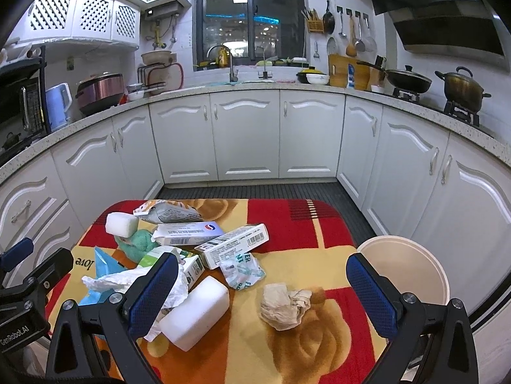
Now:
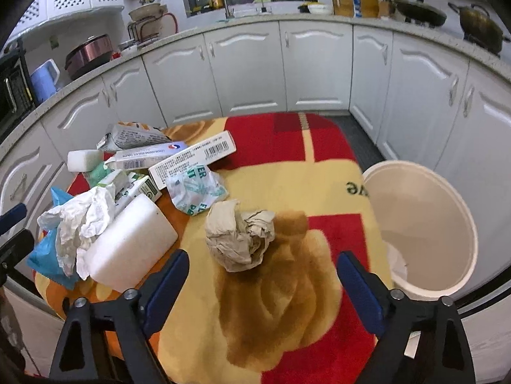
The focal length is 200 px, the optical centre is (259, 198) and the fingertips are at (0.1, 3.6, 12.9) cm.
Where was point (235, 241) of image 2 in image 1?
[289, 311]
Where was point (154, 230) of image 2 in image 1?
[222, 305]
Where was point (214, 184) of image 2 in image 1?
[257, 268]
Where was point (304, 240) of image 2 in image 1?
[324, 306]
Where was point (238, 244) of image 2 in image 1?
[291, 313]
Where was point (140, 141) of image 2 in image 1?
[179, 218]
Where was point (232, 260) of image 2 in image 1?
[285, 323]
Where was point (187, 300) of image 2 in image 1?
[247, 351]
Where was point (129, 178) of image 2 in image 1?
[176, 253]
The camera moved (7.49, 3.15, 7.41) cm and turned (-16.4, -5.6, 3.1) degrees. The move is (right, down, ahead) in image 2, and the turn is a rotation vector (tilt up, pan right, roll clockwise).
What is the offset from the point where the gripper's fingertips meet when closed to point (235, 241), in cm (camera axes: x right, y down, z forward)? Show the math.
Match in image 1: (289, 311)
Lens distortion: too large to triangulate
Depth by eye ≈ 14.2 cm
Right of the camera = (x - centre x) · depth / focal length = (235 - 259) · 14.2 / 200 = -1.7 cm
Down from the camera = (y - centre y) · depth / focal length = (241 - 198) · 14.2 / 200 = 3.1 cm
From the fingertips = (right, down, depth) - fingertips = (-1.7, 3.1, 14.2) - (0.1, 3.6, 12.9) = (-1.8, -0.5, 1.3) cm
Would the fingertips close on that exact spot? maybe
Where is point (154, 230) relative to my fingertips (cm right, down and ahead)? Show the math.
Match in image 1: (222, 305)
Lens distortion: too large to triangulate
Depth by eye ≈ 15.7 cm
Right of the camera ≈ -9.1 cm
Down from the camera ≈ 2.8 cm
From the fingertips = (right, down, depth) - fingertips = (-9.1, 2.8, 15.7) - (0.1, 3.6, 12.9) = (-9.2, -0.8, 2.8) cm
Would the fingertips close on that exact spot? no
